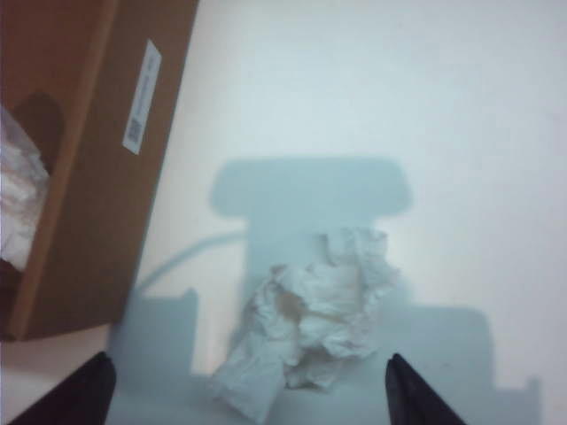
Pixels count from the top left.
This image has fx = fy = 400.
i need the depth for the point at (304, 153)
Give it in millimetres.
Maybe 177 mm.
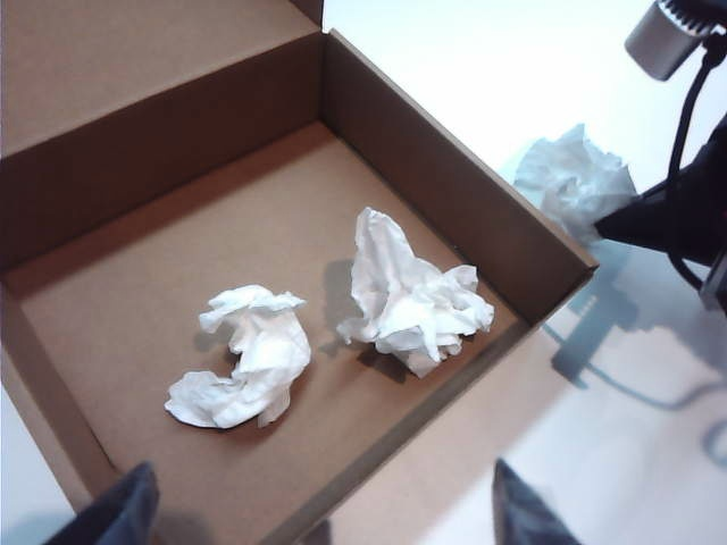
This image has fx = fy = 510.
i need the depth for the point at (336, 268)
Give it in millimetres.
Maybe 273 mm.
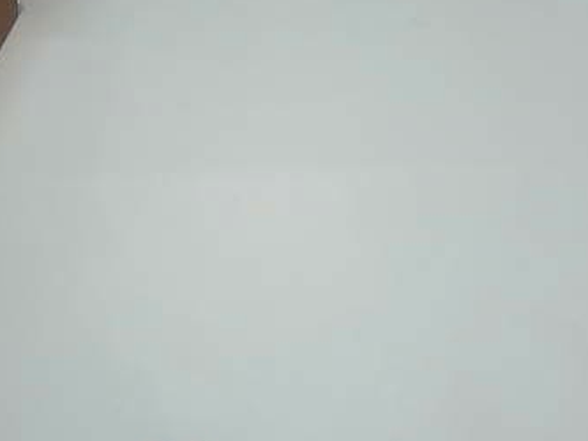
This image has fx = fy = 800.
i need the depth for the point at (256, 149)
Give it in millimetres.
Maybe 357 mm.
